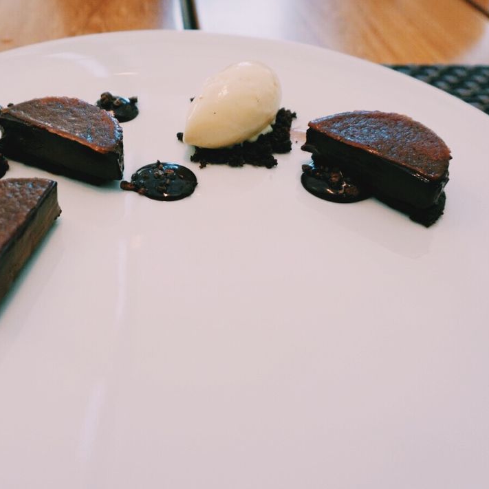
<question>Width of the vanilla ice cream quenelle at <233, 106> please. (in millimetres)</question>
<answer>32mm.</answer>
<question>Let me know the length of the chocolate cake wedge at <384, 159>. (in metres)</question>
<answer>0.059m.</answer>
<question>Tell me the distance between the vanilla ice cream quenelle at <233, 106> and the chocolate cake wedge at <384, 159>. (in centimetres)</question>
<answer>6.7cm.</answer>
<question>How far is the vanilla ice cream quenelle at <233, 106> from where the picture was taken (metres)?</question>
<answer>0.294m.</answer>
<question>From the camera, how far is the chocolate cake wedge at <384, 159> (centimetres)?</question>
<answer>26.5cm.</answer>
